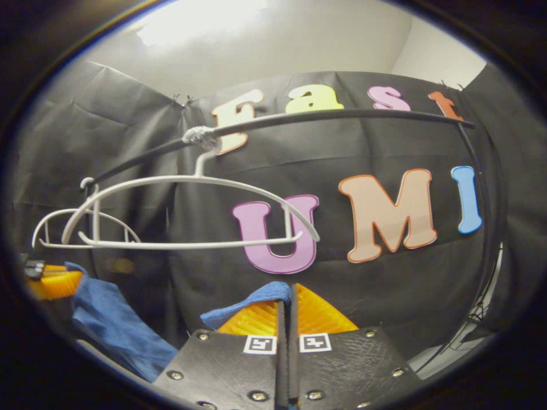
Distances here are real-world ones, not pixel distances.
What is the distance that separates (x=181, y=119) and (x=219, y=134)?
0.866 m

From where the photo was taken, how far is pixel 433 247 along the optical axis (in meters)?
0.451

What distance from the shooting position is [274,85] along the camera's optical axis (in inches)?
29.01

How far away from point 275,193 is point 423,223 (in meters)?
0.551

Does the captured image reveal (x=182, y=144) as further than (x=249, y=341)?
Yes

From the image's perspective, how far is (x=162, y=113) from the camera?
2.264 ft

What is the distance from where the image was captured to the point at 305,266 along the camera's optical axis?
56.0 cm

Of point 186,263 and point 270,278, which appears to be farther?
point 186,263

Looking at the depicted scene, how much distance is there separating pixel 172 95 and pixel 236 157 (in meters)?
0.738

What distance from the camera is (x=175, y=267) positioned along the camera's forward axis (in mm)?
648

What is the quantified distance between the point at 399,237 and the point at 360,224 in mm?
157

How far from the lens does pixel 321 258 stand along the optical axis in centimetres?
55.3

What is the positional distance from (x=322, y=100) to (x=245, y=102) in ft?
1.167

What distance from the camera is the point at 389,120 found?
565mm

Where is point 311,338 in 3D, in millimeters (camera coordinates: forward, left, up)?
(60, -16, -69)

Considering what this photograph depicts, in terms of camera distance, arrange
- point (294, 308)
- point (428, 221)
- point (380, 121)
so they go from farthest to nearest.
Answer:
point (380, 121) → point (428, 221) → point (294, 308)

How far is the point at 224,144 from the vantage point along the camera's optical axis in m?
0.710

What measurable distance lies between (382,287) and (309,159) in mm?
571

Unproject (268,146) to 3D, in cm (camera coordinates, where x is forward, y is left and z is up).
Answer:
(65.6, 2.1, 25.4)

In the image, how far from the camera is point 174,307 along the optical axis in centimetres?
59.3

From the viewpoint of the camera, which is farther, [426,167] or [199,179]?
[426,167]

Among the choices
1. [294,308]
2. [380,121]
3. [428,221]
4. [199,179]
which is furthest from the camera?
[380,121]

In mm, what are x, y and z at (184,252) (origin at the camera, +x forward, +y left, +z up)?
(661, 370, -218)
